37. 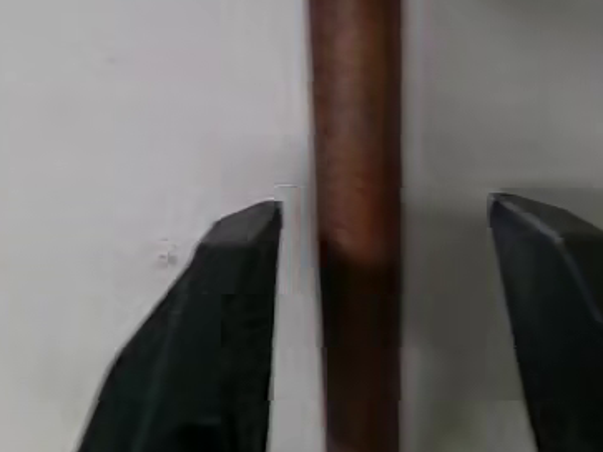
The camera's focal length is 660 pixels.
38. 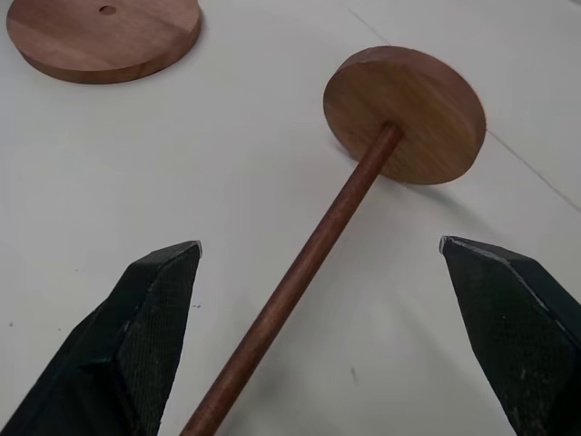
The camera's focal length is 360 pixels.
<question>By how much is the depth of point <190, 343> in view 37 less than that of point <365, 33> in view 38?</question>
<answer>0.229 m</answer>
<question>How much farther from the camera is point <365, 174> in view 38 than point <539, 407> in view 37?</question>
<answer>0.082 m</answer>
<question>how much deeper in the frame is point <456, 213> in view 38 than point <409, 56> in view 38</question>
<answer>0.051 m</answer>
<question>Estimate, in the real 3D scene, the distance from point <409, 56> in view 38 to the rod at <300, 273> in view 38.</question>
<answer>0.107 m</answer>
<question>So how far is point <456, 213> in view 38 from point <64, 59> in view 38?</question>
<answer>0.274 m</answer>
